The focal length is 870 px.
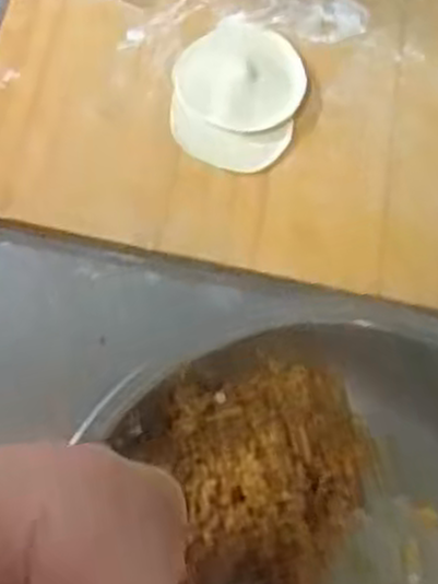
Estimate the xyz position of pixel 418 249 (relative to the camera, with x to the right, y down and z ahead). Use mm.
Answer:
(121, -26, 534)

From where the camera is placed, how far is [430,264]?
532mm

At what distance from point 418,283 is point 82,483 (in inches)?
15.29

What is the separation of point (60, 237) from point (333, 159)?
17.5 centimetres

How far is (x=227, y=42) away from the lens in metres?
0.556

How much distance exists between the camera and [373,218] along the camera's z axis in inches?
21.09

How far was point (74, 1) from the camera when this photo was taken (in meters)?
0.551

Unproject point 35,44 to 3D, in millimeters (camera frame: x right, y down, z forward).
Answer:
(-118, -158, 542)

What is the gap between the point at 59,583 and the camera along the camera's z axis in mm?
158

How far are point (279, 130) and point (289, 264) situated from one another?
0.086 meters

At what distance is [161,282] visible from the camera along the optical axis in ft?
1.713

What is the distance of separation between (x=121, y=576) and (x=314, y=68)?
45.0 centimetres

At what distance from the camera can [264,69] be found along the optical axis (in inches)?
21.76

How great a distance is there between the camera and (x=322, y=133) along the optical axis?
0.545 m

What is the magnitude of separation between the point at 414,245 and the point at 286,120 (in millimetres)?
110

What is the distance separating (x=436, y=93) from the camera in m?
0.559

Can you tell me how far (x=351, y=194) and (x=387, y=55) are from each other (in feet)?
0.346

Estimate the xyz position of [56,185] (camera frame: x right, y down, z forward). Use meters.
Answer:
(-0.097, -0.063, 0.513)
